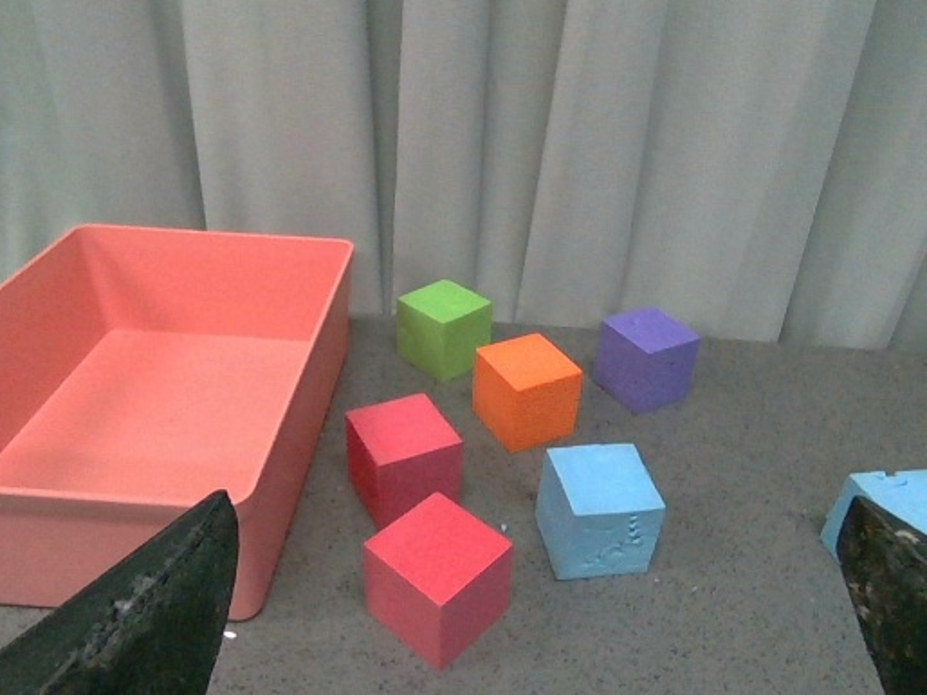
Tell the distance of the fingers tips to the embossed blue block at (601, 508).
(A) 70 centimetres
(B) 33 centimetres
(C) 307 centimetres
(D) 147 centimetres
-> B
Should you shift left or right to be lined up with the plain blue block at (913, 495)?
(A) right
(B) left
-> A
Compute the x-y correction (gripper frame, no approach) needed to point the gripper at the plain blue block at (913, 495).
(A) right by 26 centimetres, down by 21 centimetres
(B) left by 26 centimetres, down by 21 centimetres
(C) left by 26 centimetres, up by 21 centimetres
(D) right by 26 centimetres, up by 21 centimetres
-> A
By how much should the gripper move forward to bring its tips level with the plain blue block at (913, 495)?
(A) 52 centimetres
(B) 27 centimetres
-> B
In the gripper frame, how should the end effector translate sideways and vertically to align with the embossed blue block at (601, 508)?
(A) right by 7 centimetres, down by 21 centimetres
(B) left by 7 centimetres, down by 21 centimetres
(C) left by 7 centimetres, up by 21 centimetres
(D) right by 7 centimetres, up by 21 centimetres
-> A
